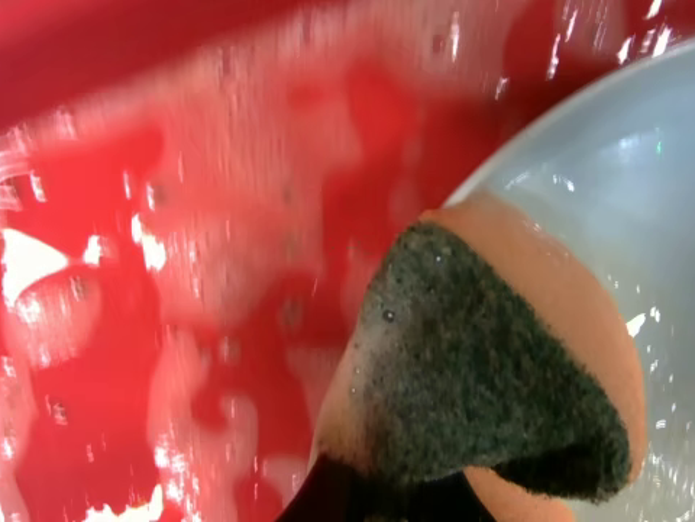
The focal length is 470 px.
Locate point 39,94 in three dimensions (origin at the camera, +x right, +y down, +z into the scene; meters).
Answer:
(-0.051, -0.027, 0.081)

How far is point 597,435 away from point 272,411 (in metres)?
0.063

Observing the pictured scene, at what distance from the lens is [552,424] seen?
7.3 cm

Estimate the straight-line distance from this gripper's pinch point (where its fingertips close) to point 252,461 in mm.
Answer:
30

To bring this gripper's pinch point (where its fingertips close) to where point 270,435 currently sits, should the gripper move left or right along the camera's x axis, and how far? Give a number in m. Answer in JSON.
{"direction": "left", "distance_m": 0.024}

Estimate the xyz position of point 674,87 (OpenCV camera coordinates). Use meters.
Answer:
(0.069, -0.036, 0.093)

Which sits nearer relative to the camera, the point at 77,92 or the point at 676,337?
the point at 77,92

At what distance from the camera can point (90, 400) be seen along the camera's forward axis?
9.5cm

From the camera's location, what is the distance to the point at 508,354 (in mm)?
72

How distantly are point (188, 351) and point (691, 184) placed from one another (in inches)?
4.49

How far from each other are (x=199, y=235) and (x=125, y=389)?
0.034 metres

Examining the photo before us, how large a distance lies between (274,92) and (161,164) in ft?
0.079

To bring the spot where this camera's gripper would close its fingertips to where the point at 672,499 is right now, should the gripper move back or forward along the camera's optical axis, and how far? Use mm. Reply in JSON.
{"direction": "forward", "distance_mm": 26}

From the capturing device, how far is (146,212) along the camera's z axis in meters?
0.088

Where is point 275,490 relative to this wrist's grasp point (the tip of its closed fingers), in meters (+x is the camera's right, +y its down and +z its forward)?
(-0.023, 0.017, 0.011)

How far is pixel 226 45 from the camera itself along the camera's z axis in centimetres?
8.4

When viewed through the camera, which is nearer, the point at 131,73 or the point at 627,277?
the point at 131,73

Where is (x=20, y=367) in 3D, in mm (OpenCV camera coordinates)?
(-60, 20, 92)

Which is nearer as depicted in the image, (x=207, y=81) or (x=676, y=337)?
(x=207, y=81)

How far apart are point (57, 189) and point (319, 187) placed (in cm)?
4.5

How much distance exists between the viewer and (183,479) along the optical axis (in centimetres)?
10.2

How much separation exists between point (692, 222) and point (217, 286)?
0.106 metres

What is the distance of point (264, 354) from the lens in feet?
0.322

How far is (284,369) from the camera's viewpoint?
0.326ft

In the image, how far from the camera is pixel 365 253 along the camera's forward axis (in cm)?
9.4
